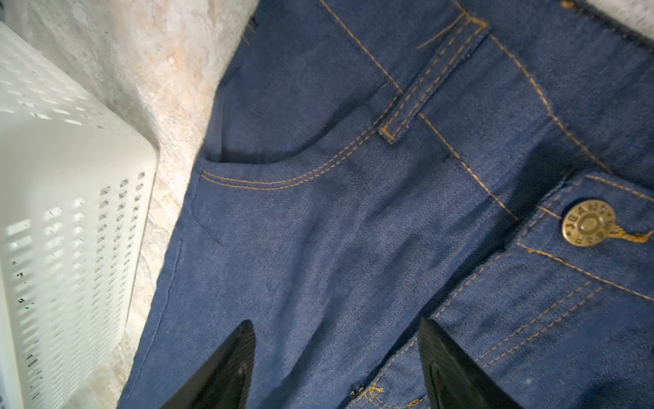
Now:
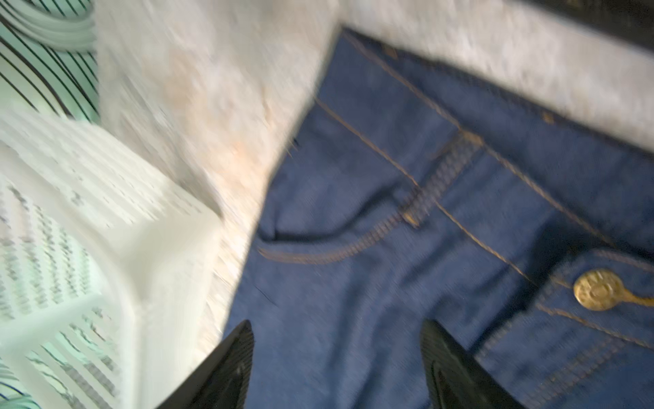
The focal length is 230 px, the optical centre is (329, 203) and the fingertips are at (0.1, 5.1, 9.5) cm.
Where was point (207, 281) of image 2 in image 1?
[140, 226]
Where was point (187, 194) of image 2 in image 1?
[113, 114]
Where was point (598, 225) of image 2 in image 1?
[597, 150]
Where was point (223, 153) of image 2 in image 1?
[158, 62]
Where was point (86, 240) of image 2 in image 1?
out of view
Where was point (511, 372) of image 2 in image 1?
[475, 323]
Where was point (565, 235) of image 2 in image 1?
[559, 159]
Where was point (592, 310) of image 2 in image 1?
[576, 246]
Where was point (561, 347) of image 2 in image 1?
[533, 294]
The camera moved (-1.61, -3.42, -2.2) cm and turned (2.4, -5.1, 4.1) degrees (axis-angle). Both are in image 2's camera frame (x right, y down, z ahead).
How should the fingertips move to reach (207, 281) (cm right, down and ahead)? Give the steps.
In image 1: (140, 226)
Lens distortion: small, but non-square pixels can throw off triangulation
Depth by eye: about 24.1 cm
Right of the camera: about -12.9 cm
Down from the camera: about 7.6 cm
From the fingertips = (right, down, depth) - fingertips = (-12.9, 7.6, 24.1) - (0.1, 5.1, 9.5) = (-13.0, 2.5, 14.6) cm
Would the fingertips close on that exact spot? no
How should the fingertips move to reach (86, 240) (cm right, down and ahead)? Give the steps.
In image 1: out of view, so can't triangulate
Depth by eye: about 12.4 cm
Right of the camera = (x - centre x) * depth / focal length = (86 - 329) * 12.4 / 230 = -13.1 cm
Down from the camera = (y - centre y) * depth / focal length = (240 - 203) * 12.4 / 230 = 2.0 cm
From the fingertips = (right, down, depth) - fingertips = (-13.1, 2.0, 12.4) - (0.1, 5.1, 9.5) = (-13.2, -3.1, 2.9) cm
Would the fingertips close on that exact spot? no
